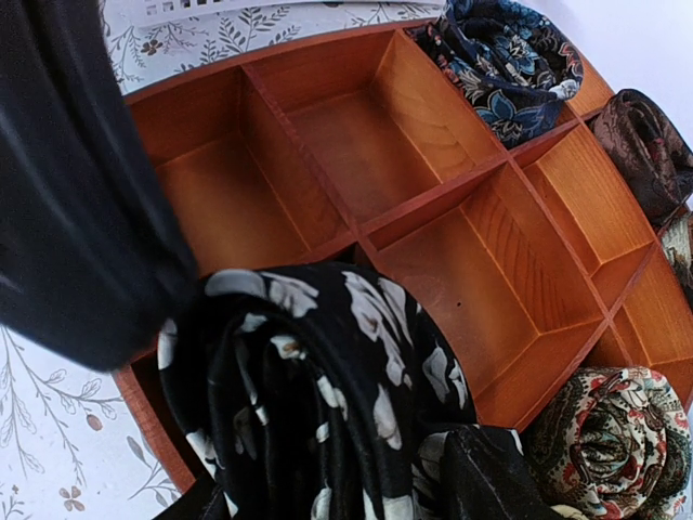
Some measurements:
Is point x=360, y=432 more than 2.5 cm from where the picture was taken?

yes

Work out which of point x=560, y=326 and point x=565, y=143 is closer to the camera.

point x=560, y=326

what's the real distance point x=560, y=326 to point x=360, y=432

14.3 cm

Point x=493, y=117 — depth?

15.4 cm

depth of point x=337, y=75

17.2 cm

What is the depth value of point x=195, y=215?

15.2 cm

